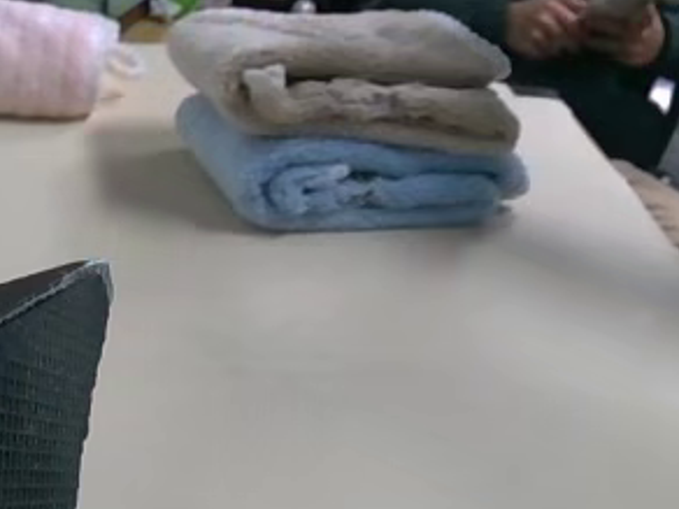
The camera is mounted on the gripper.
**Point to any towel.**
(345, 70)

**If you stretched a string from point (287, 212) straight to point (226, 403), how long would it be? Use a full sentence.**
The 3D distance between point (287, 212) and point (226, 403) comes to 14.4 cm.

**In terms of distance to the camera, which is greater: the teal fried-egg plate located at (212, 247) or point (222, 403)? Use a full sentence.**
I don't see the teal fried-egg plate anywhere in the frame.

